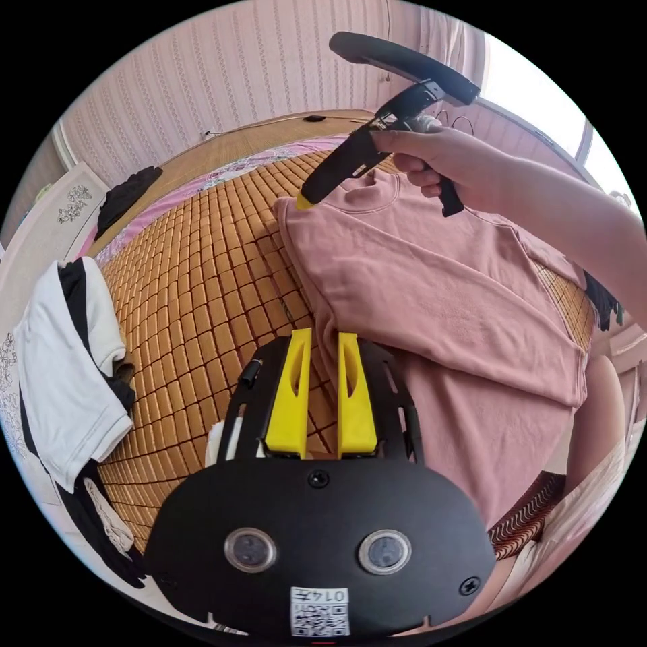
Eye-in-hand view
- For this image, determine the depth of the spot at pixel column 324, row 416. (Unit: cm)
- ~17 cm
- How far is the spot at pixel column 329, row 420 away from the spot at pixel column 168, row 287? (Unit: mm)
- ~310 mm
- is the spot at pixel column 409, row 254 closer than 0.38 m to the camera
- yes
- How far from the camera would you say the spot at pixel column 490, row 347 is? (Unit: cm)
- ~18 cm
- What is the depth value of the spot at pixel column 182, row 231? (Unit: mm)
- ~292 mm
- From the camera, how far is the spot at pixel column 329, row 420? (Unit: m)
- ~0.17 m
